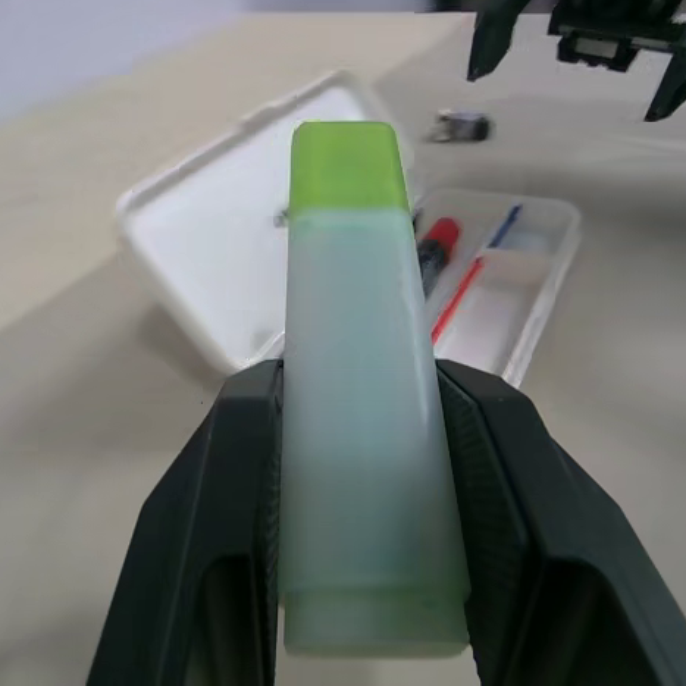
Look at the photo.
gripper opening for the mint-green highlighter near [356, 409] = 2 cm
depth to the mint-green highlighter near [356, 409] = 8 cm
